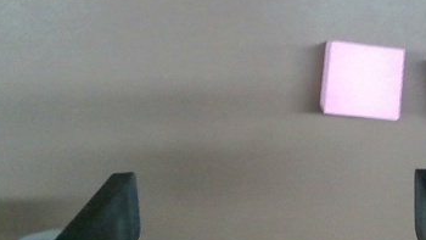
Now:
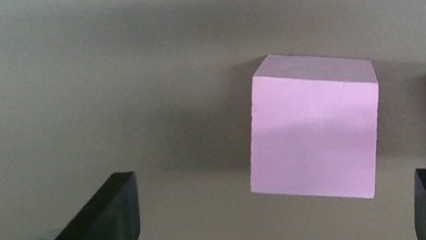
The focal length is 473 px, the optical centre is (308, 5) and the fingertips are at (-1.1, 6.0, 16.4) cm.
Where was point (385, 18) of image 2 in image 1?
[402, 23]
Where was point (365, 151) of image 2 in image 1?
[393, 92]
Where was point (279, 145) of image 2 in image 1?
[343, 85]
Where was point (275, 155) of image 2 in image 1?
[340, 91]
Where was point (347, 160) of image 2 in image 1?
[383, 96]
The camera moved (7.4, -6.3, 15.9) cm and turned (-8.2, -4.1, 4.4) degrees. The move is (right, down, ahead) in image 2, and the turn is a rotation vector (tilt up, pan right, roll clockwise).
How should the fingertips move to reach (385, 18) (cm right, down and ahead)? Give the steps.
In image 1: (402, 23)
Lens distortion: small
Without the rotation = (402, 23) rotated by (8.2, 4.1, -4.4) degrees = (437, -54)
Parallax in y = -54 - 18 = -72 px
Pixels from centre = -54 - 5 = -59 px
Depth = (focal length * move down - pixels from centre * move ahead) / parallax = (473 * (-6.3) - (-59) * 15.9) / (-72) = (-2979.9 - (-938.1)) / (-72) = -2041.8 / (-72) = 28.4 cm
Right of the camera = (x - centre x) * depth / focal length = (385 - 308) * 28.4 / 473 = 4.6 cm
Down from the camera = (y - centre y) * depth / focal length = (18 - 5) * 28.4 / 473 = 0.8 cm
From the fingertips = (right, down, depth) - fingertips = (4.6, 0.8, 28.4) - (-1.1, 6.0, 16.4) = (5.7, -5.2, 12.0) cm
Between the fingers? no
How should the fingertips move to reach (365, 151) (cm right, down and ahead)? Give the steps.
In image 1: (393, 92)
Lens distortion: small
Without the rotation = (393, 92) rotated by (8.2, 4.1, -4.4) degrees = (431, 16)
Parallax in y = 16 - 151 = -135 px
Pixels from centre = 16 - 5 = 11 px
Depth = (focal length * move down - pixels from centre * move ahead) / parallax = (473 * (-6.3) - 11 * 15.9) / (-135) = (-2979.9 - 174.9) / (-135) = -3154.8 / (-135) = 23.4 cm
Right of the camera = (x - centre x) * depth / focal length = (365 - 308) * 23.4 / 473 = 2.8 cm
Down from the camera = (y - centre y) * depth / focal length = (151 - 5) * 23.4 / 473 = 7.2 cm
From the fingertips = (right, down, depth) - fingertips = (2.8, 7.2, 23.4) - (-1.1, 6.0, 16.4) = (3.9, 1.2, 7.0) cm
Between the fingers? no
